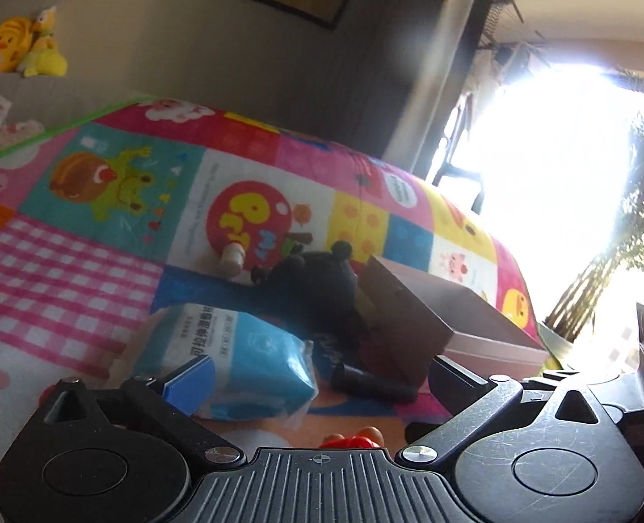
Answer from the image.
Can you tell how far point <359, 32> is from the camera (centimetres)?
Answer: Estimated at 116.2 centimetres.
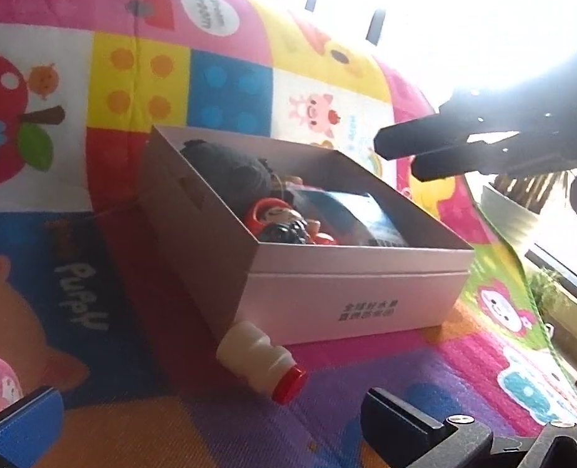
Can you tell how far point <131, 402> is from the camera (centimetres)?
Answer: Estimated at 19.6 centimetres.
